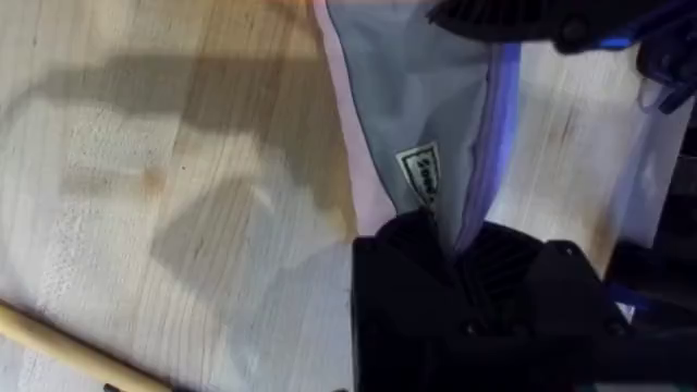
[request] What's the distance to pixel column 570, row 256 from the camera position? Tell me briefly.
[reply] 154mm or so.
[request] Is pixel column 447, row 188 set back farther from the camera than pixel column 365, row 149? (yes/no)
[reply] no
[request] Can you see whether pixel column 122, row 376 or pixel column 493, row 297 is farther from the camera? Tell me briefly.
[reply] pixel column 122, row 376
[request] Which of pixel column 256, row 100 and pixel column 527, row 284 is the camera farther from? Answer in a sentence.
[reply] It's pixel column 256, row 100.
[request] Quick check: how far is pixel column 527, row 284 from pixel column 570, row 256? Tell me briefly.
[reply] About 27mm apart.
